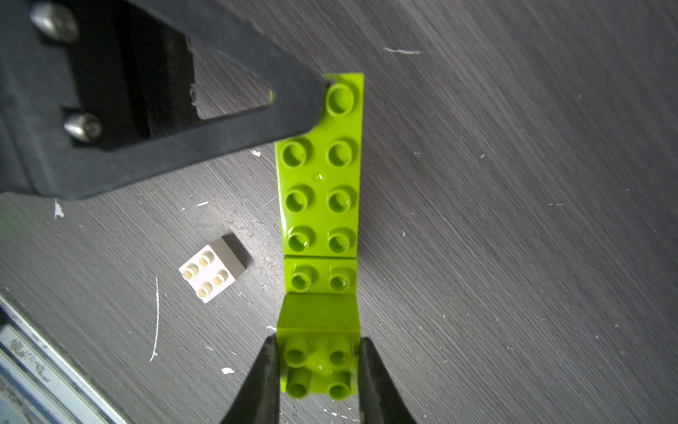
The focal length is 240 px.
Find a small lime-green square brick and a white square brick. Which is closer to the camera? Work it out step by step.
Small lime-green square brick: at (319, 323), depth ≈ 8.8 cm
White square brick: at (210, 271), depth ≈ 17.0 cm
Comparison: 8.8 < 17.0
Answer: small lime-green square brick
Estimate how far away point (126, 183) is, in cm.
6.8
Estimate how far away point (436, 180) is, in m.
0.162
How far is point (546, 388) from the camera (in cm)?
18.0
